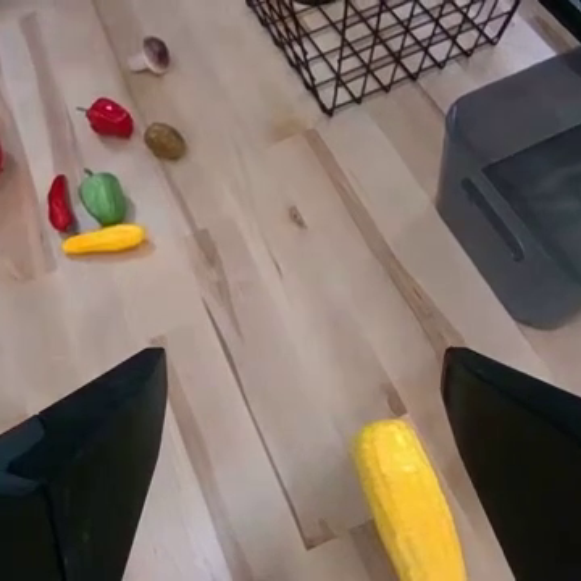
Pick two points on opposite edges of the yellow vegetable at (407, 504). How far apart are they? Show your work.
Real size ≈ 3.9 cm
Edges: (372, 517), (443, 492)
Size in pixels = √((443 - 372)² + (517 - 492)²) = 75 px
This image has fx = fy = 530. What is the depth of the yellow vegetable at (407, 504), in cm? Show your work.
Distance = focal length · real size / size in pixels = 530 · 3.9 / 75 = 27.6 cm
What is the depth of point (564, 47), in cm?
42.1
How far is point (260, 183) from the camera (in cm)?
39.4
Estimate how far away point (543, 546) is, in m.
0.076
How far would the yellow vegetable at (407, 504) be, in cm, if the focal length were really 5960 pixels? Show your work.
Distance = focal length · real size / size in pixels = 5960 · 3.9 / 75 = 309.9 cm
